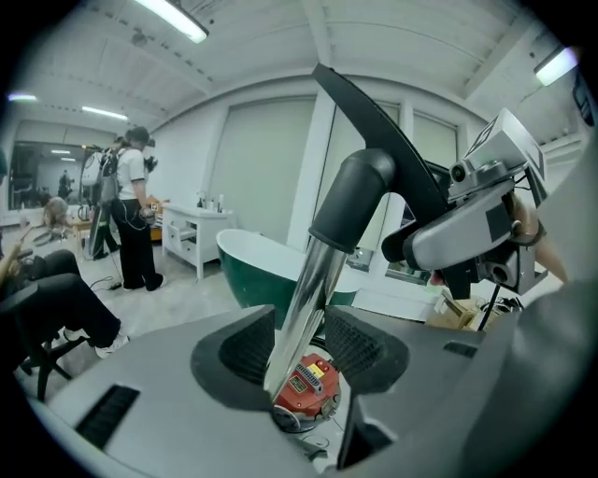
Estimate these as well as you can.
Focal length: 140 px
Query: What's the camera depth reading for the black elbow at <354, 196>? Answer in a sentence.
Result: It's roughly 0.10 meters from the lens.
Query: What's the camera depth reading for the point at <361, 189>? Answer in a sentence.
Result: It's roughly 0.10 meters from the lens.
Query: What's the camera depth reading for the point at <239, 168>? Answer in a sentence.
Result: It's roughly 1.80 meters from the lens.
